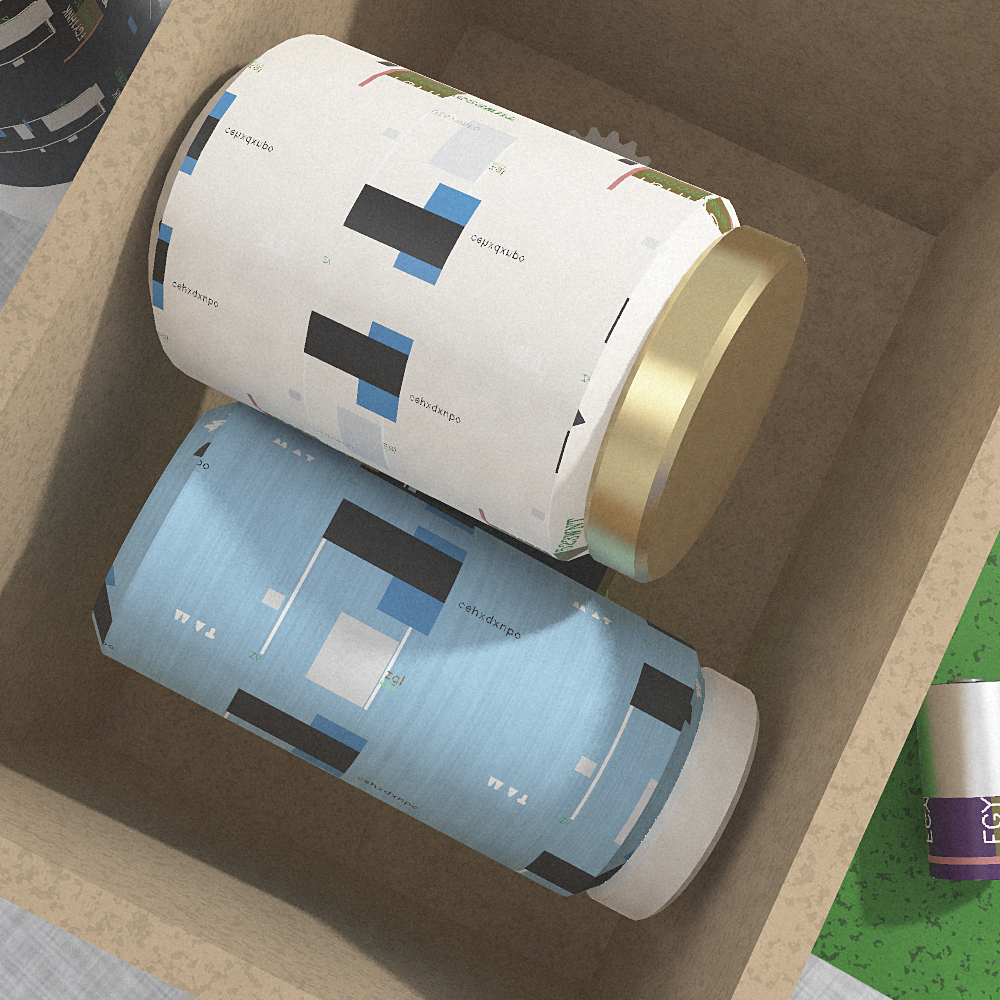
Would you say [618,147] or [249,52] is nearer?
[249,52]

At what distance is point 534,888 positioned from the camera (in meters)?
0.517

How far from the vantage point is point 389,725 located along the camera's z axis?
35.2cm

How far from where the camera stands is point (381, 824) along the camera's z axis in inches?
20.47

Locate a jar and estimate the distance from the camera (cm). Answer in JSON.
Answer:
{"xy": [472, 302], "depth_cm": 31.2}

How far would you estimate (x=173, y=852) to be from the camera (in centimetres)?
38.3

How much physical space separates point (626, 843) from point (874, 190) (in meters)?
0.274

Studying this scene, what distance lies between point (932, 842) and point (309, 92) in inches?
12.31

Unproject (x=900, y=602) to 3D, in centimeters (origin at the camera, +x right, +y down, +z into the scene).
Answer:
(8.2, 2.1, 32.3)

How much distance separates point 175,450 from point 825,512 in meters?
0.199

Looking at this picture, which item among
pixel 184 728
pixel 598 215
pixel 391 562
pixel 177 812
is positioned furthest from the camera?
pixel 184 728

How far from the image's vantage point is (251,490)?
1.148ft

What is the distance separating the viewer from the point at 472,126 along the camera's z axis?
33.1 cm

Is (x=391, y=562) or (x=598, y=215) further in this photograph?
(x=391, y=562)

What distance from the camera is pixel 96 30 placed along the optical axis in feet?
1.468

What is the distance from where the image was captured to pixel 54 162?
495 millimetres

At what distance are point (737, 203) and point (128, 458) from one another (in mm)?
244

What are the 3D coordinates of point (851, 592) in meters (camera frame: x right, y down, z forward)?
(0.085, 0.022, 0.383)
